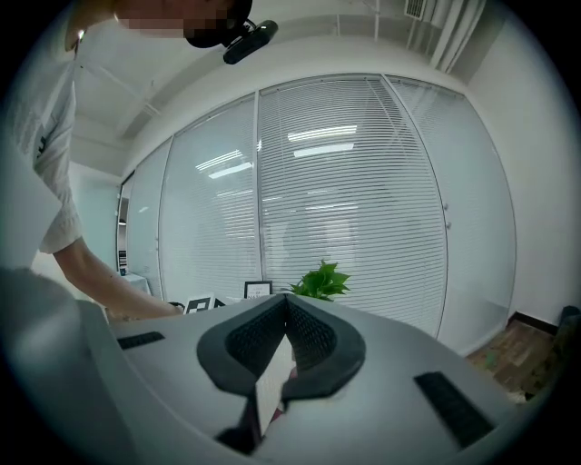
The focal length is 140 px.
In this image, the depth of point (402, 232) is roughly 60.4 centimeters.
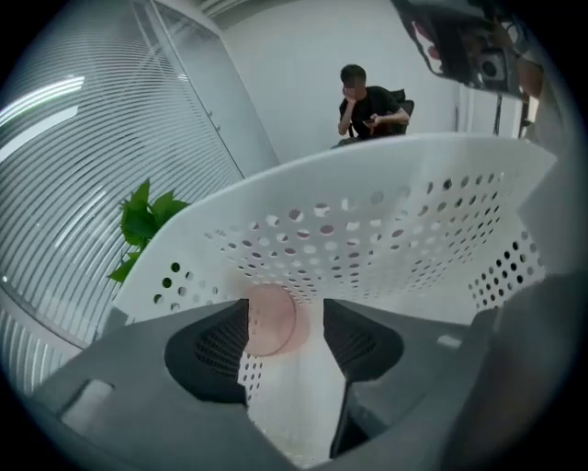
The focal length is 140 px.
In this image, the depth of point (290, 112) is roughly 144.2 centimeters.
